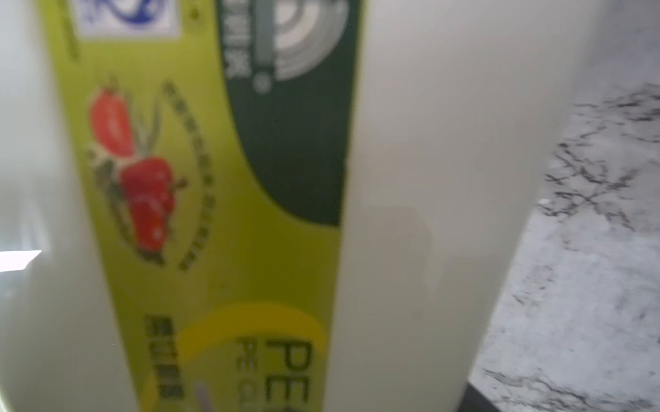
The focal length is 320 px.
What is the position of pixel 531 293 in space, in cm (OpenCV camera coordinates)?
(10.5, 4.3, 19.7)

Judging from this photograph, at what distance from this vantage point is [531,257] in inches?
7.50

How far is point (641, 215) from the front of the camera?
0.18 meters

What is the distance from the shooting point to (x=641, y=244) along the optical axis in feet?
0.61

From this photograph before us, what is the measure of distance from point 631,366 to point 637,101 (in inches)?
5.21

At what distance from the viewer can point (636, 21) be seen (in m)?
0.15

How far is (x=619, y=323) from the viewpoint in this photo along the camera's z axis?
20.0 cm

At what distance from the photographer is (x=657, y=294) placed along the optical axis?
193 millimetres

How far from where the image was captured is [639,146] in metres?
0.17

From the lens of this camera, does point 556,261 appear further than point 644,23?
Yes

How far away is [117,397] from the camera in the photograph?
0.06m

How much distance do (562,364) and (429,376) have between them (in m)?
0.19

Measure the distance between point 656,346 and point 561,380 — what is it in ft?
0.15

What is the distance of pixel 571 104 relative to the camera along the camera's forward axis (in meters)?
0.17

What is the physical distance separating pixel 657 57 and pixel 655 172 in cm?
4.7

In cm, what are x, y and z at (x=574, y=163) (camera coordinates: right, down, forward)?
(11.2, -1.9, 17.4)

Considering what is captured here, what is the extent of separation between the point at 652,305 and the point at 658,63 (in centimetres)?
11.0

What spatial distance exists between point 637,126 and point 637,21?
0.134ft

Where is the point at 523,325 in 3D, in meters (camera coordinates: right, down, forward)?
(0.104, 0.061, 0.204)
